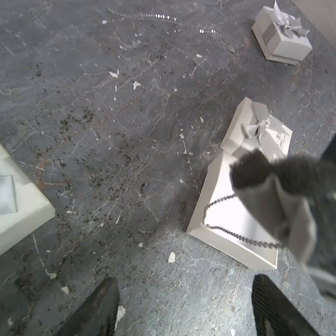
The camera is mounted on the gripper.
Prompt: Forward gap along the tool axis between gripper tips and the open box located at (x=238, y=253) (inches)?
Response: 3 inches.

Prompt: Is the open box located at (x=238, y=253) located on the left relative to the gripper in this image?
Response: Nope.

